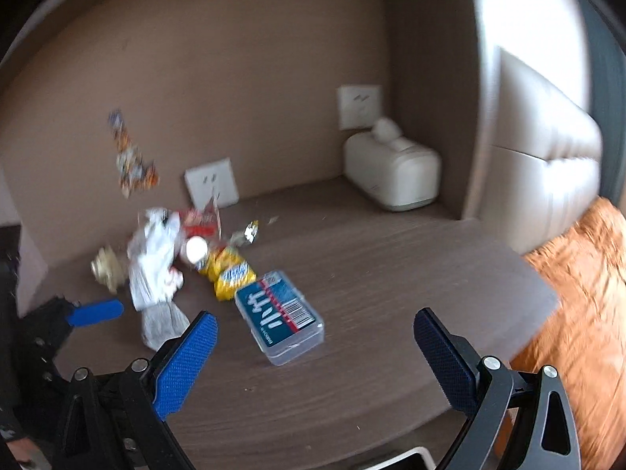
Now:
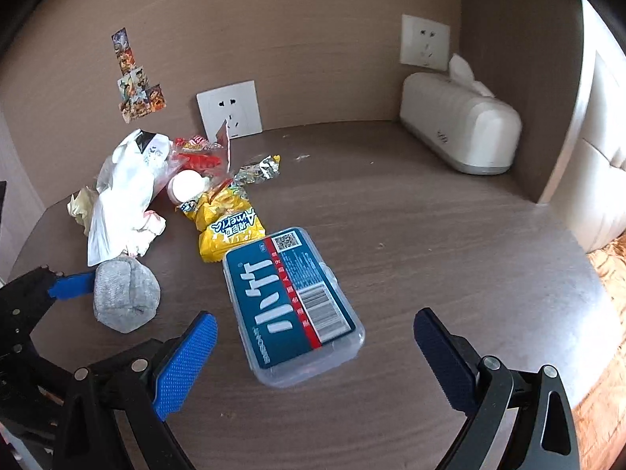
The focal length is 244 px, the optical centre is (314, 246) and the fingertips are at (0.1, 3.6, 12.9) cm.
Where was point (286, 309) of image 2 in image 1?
[277, 315]
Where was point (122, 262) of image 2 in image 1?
[163, 305]
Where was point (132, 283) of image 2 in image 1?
[173, 317]
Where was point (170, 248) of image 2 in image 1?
[189, 295]
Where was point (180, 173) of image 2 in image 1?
[189, 241]
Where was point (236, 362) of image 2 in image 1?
[251, 356]
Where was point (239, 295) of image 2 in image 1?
[249, 312]
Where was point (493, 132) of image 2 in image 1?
[413, 176]
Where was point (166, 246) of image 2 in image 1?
[186, 294]
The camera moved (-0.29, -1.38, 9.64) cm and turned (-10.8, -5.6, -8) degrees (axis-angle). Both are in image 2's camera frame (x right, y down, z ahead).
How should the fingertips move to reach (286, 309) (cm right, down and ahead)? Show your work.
In image 1: (277, 315)
Lens distortion: small
Without the rotation = (277, 315) rotated by (10.8, 5.6, 8) degrees = (296, 263)
Parallax in y = 263 - 309 = -46 px
Pixels from centre = 263 - 246 = 17 px
Depth = (focal length * move down - pixels from centre * move ahead) / parallax = (244 * (-1.38) - 17 * 9.64) / (-46) = (-336.72 - 163.88) / (-46) = -500.6 / (-46) = 10.9 cm
Right of the camera = (x - centre x) * depth / focal length = (286 - 314) * 10.9 / 244 = -1.3 cm
Down from the camera = (y - centre y) * depth / focal length = (309 - 246) * 10.9 / 244 = 2.8 cm
Offset = (right, down, depth) - fingertips = (-1.3, 2.8, 10.9) - (0.1, 3.6, 12.9) = (-1.4, -0.8, -2.0) cm
Between the fingers? maybe
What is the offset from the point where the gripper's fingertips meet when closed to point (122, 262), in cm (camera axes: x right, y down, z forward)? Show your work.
In image 1: (163, 305)
Lens distortion: too large to triangulate
Depth by eye ~ 13.2 cm
Right of the camera ~ -13.5 cm
Down from the camera ~ 1.1 cm
Offset = (right, down, depth) - fingertips = (-13.5, 1.1, 13.2) - (0.1, 3.6, 12.9) = (-13.6, -2.5, 0.3) cm
Between the fingers? no
